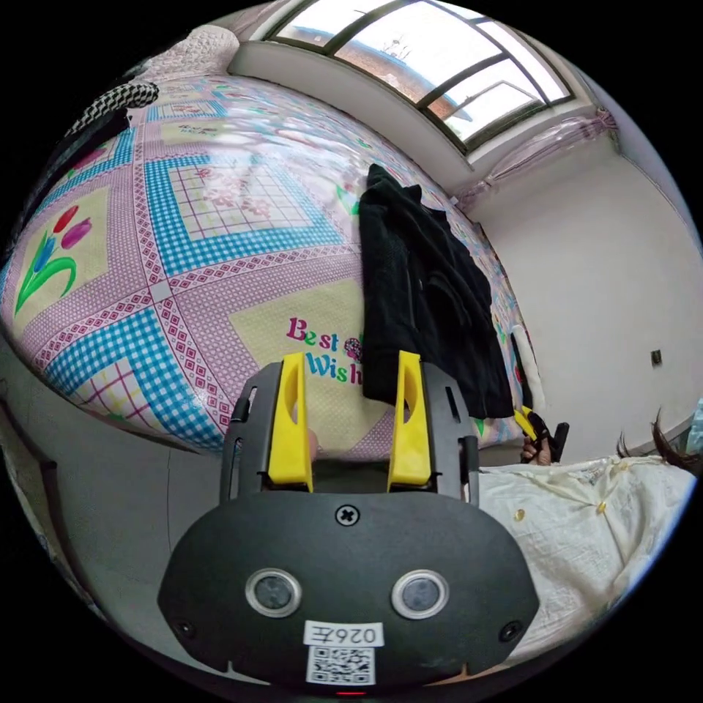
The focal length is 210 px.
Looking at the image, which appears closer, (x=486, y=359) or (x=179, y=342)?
(x=179, y=342)

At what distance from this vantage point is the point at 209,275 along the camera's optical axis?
0.17m

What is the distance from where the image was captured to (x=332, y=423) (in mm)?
219

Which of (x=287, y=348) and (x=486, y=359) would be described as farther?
(x=486, y=359)

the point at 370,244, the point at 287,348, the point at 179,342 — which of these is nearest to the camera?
the point at 179,342

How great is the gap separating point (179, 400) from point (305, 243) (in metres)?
0.25

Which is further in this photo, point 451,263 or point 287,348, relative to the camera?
point 451,263

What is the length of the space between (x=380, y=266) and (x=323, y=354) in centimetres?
15.9

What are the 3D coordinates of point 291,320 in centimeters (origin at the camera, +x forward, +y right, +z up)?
(22.3, -7.2, 4.2)

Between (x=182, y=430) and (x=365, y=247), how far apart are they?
0.34 meters

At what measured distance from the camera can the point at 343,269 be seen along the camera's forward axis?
28.9 centimetres

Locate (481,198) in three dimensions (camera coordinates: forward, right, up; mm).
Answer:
(1368, 1180, 1489)

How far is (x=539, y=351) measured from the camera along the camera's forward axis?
114.4 centimetres

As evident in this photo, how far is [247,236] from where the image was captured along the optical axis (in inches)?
8.22

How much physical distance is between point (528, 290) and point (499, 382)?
4.641 feet

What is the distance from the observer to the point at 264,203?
0.763ft

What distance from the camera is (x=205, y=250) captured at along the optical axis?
17.4cm

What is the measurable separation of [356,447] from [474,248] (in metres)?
1.47

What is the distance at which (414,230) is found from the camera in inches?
14.32

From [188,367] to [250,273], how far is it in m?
0.12

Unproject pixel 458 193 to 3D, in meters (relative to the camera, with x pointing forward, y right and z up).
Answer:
(1.406, 0.949, 1.519)

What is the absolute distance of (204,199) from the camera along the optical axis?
0.580ft

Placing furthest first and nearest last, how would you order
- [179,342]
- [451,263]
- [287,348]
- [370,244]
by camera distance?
[451,263], [370,244], [287,348], [179,342]
